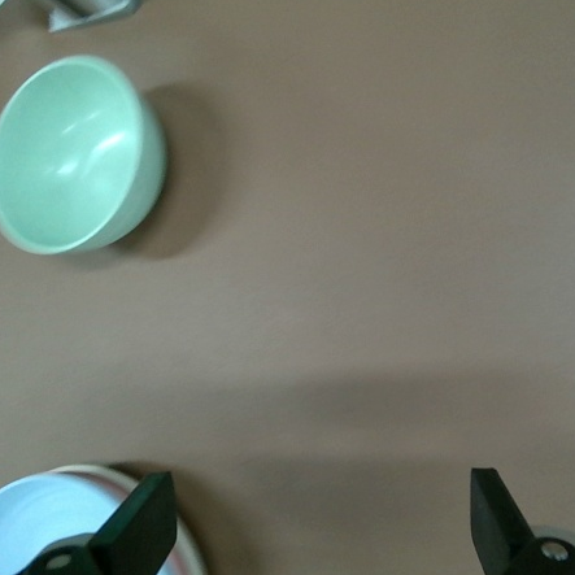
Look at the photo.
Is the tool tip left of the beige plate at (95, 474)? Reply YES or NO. NO
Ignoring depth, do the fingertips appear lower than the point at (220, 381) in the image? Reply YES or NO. YES
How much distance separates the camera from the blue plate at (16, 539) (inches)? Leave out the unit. 13.1
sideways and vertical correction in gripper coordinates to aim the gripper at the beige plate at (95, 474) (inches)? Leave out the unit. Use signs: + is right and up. (-6.3, -3.0)
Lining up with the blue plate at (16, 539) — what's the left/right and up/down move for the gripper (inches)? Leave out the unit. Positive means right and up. (-8.5, -4.8)
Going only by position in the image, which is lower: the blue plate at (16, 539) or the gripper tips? the blue plate at (16, 539)
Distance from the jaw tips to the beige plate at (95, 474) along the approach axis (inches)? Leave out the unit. 6.2
